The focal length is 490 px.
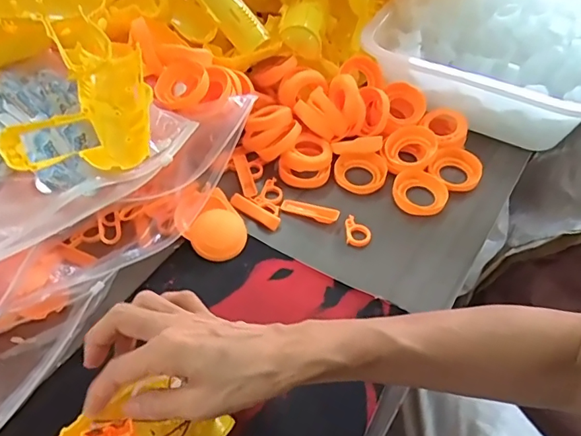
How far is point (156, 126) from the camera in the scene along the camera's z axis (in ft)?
1.59

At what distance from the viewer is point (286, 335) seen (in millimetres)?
318

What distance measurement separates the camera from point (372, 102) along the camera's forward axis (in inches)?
23.52

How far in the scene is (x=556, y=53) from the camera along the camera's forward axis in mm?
582

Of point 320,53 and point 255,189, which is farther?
point 320,53

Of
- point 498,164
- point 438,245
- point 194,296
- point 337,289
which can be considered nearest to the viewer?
point 194,296

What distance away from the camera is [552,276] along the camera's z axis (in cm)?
66.4

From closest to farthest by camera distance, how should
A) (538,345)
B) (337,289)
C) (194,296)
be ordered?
(538,345), (194,296), (337,289)

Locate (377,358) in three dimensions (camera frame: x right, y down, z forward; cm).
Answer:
(5.6, 9.0, 31.3)

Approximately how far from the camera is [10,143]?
1.373 ft

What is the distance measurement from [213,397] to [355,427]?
122mm

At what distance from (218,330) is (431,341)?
139mm

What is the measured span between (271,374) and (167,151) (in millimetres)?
261

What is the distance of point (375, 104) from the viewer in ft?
1.90

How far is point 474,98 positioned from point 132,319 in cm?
43.9

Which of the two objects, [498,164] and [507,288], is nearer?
[498,164]

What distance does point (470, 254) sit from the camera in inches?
19.49

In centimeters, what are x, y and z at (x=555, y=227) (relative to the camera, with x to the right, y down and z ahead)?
(35.2, 1.3, 65.0)

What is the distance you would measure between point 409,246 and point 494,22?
1.026ft

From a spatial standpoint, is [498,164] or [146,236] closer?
[146,236]

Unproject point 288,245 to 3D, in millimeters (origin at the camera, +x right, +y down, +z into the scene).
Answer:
(-2, 27, 488)

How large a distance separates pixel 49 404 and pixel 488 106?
526mm

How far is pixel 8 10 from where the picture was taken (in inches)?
18.32
